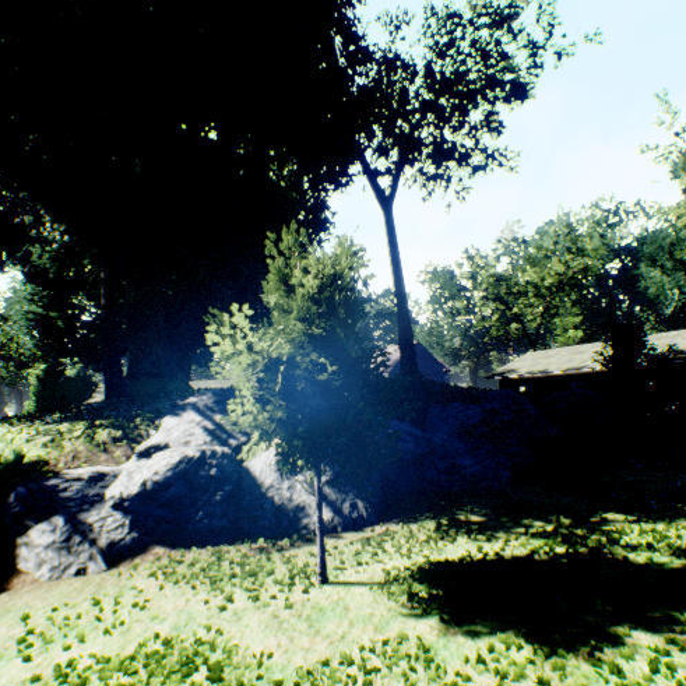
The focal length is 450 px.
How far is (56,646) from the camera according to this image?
500 cm

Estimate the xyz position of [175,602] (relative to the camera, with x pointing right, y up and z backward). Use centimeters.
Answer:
(-223, -348, -592)

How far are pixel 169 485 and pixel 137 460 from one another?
1.62 m

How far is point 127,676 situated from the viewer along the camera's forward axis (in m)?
4.32

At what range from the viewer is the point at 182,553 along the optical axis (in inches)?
305

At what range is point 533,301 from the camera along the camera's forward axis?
6045 centimetres

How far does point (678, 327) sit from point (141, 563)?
307 feet

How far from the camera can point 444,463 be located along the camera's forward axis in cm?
1151

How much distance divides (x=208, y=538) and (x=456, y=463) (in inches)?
248

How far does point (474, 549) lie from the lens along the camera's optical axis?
7.15 metres

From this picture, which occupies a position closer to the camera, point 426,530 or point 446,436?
point 426,530

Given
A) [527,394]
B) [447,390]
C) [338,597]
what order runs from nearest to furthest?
[338,597]
[447,390]
[527,394]

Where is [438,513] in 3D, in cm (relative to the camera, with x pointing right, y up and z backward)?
(202, -365, -947)

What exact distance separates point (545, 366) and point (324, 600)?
114ft

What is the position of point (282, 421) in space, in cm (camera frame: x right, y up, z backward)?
(-78, -104, -584)

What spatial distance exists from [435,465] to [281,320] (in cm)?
677

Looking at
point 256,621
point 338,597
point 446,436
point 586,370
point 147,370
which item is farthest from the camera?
point 586,370

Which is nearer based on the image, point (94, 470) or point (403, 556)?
point (403, 556)

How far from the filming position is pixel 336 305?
232 inches

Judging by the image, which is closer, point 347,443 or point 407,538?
point 347,443

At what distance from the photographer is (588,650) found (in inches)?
164

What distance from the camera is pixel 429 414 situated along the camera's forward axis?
1418 centimetres

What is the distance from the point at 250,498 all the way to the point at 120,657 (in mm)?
4416
